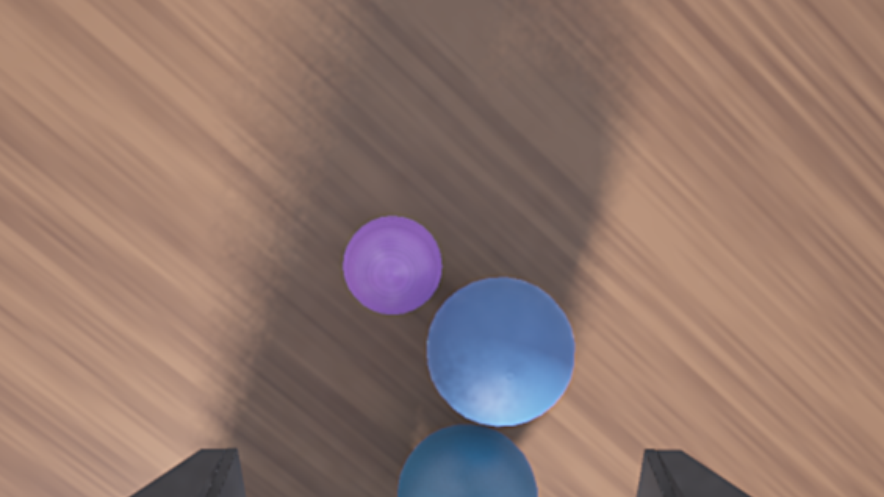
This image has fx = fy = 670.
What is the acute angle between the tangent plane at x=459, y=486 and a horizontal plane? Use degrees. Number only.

37

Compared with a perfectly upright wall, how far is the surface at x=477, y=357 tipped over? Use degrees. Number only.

64

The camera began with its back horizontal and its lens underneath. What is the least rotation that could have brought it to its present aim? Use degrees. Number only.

10

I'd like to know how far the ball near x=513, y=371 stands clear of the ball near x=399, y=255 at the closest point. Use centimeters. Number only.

0.4

